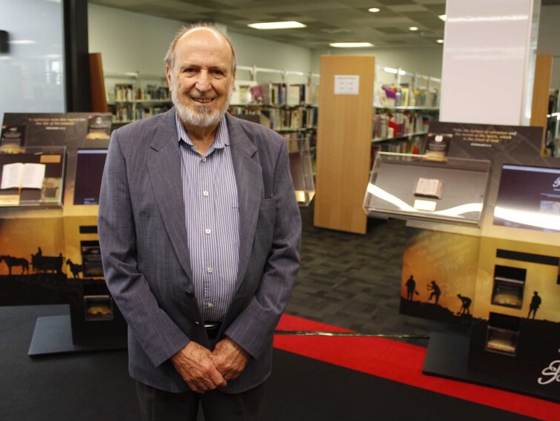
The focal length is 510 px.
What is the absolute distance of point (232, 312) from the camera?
4.76 ft

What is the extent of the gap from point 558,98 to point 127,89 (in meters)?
6.53

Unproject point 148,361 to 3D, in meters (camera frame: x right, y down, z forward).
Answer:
(-0.38, 0.43, 1.47)

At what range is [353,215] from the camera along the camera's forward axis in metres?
6.04

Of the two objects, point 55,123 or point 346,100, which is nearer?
point 55,123

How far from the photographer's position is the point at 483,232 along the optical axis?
8.40ft

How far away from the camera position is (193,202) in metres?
1.42

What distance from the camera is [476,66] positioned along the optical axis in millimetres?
3295

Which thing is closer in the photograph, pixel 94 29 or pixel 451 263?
pixel 451 263

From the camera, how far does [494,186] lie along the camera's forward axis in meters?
2.62

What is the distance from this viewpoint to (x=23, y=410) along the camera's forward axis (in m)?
2.45

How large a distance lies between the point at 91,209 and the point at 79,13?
2335 millimetres

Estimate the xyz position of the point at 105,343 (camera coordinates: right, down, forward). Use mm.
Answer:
(-1043, 791, 3057)

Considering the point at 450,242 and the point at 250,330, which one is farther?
the point at 450,242

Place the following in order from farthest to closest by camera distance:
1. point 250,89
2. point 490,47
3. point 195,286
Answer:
1. point 250,89
2. point 490,47
3. point 195,286

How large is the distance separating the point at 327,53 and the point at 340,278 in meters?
11.8

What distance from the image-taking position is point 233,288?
1443 mm

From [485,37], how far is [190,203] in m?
2.65

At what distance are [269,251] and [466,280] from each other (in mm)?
1623

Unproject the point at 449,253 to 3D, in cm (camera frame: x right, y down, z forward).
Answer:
(93, 24, 276)

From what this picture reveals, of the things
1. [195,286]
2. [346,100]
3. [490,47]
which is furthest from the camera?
[346,100]

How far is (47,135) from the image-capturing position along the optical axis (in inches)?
120

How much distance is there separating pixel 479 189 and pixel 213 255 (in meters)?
1.73
